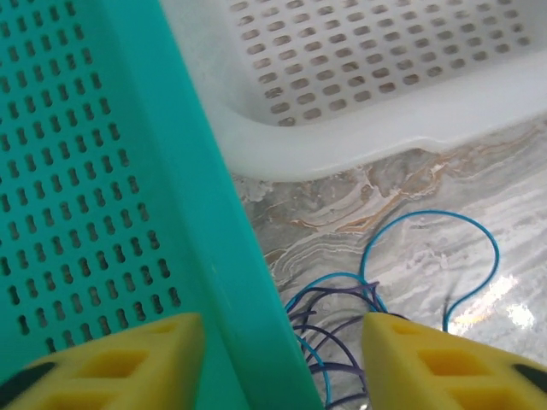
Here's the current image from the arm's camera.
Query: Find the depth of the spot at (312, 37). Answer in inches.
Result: The spot at (312, 37) sits about 7.6 inches away.
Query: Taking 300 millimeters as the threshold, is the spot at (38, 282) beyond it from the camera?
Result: no
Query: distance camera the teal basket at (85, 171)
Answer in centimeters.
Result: Its depth is about 17.5 centimeters.
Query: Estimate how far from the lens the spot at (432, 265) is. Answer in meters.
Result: Roughly 0.186 meters.
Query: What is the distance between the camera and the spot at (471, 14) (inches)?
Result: It's roughly 8.0 inches from the lens.
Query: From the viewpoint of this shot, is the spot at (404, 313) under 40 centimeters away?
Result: yes
